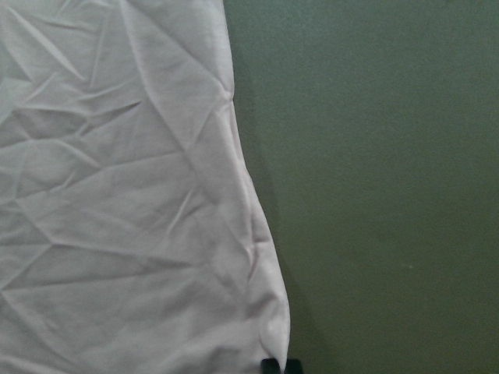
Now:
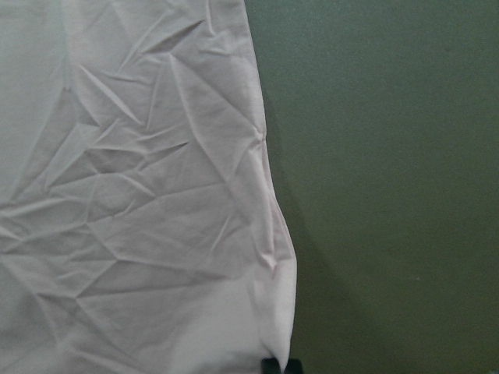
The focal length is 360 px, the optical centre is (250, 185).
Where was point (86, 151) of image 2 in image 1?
[14, 111]
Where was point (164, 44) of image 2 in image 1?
out of view
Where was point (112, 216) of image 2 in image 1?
[47, 192]
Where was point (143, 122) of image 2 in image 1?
[86, 78]
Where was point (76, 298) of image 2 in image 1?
[1, 291]
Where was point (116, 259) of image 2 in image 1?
[51, 243]
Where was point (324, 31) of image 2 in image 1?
out of view
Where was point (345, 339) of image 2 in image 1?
[325, 336]
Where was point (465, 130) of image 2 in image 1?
[465, 94]
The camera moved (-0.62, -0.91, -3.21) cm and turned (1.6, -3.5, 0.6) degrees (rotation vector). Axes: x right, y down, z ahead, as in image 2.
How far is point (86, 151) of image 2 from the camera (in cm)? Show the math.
In image 1: (14, 111)
Lens distortion: small
With the camera's turn undone = (14, 111) rotated by (-1.6, 3.5, -0.6) degrees = (45, 126)
Disparity in x = 45 - 86 = -41 px
Pixels from centre = 45 - 250 = -205 px
Depth = (focal length × move right - pixels from centre × move ahead) / disparity = (360 × (-0.62) - (-205) × (-3.21)) / (-41) = (-223.2 - 658.05) / (-41) = -881.25 / (-41) = 21.5 cm
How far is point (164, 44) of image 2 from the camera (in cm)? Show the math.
In image 1: out of view, so can't triangulate
Estimated depth ≈ 21.7 cm
